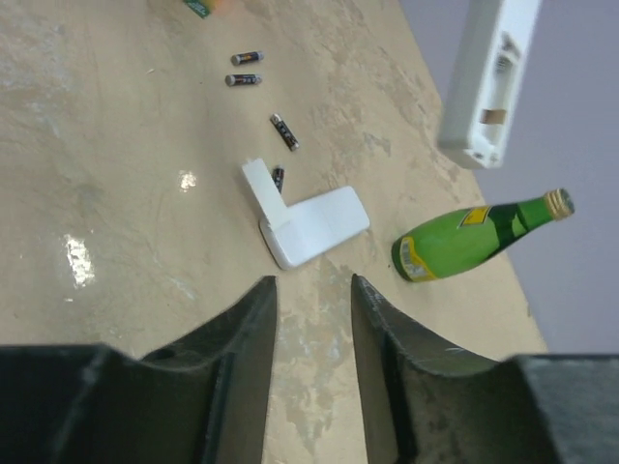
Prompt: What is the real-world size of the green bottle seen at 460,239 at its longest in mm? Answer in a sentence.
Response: At its longest, the green bottle seen at 460,239 measures roughly 186 mm.

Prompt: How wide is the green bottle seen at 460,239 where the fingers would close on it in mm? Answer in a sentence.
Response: The green bottle seen at 460,239 has a width of 52 mm.

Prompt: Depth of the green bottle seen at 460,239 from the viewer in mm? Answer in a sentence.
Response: Looking through the camera, the green bottle seen at 460,239 is about 387 mm away.

